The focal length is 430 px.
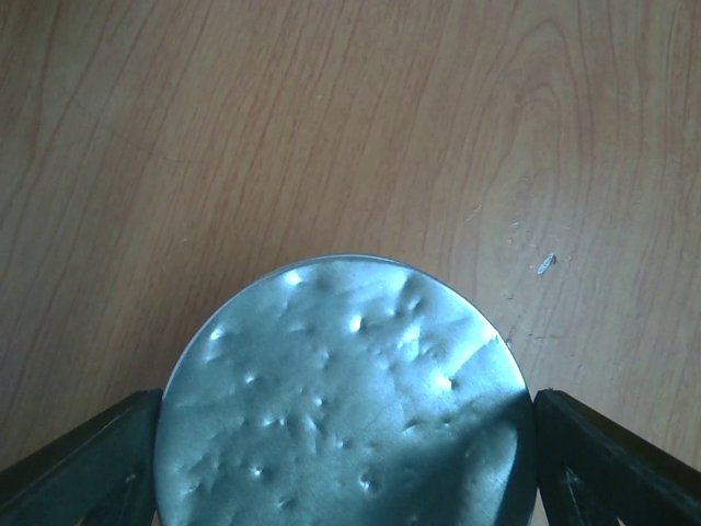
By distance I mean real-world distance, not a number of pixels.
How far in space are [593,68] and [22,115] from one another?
0.229 m

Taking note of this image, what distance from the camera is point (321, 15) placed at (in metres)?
0.173

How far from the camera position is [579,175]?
17.3cm

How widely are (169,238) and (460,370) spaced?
11.7 centimetres

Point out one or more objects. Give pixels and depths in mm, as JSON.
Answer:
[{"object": "round dented silver lid", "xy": [340, 384], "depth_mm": 90}]

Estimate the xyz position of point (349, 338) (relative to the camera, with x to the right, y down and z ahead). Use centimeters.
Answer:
(0.1, 1.6, 9.2)

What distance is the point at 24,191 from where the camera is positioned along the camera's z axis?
0.515 feet

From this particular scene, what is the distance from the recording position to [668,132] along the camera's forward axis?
17.8 centimetres

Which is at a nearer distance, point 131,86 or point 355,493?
point 355,493

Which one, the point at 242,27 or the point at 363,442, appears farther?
the point at 242,27

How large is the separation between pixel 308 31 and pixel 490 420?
0.518 feet

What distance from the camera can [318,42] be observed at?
6.75 inches

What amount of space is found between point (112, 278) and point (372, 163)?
10.6cm

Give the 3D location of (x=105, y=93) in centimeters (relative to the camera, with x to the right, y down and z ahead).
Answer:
(-9.3, -6.6, 16.3)

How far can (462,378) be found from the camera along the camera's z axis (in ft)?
0.299

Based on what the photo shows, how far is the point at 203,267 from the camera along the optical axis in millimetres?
158

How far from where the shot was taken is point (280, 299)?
93 millimetres
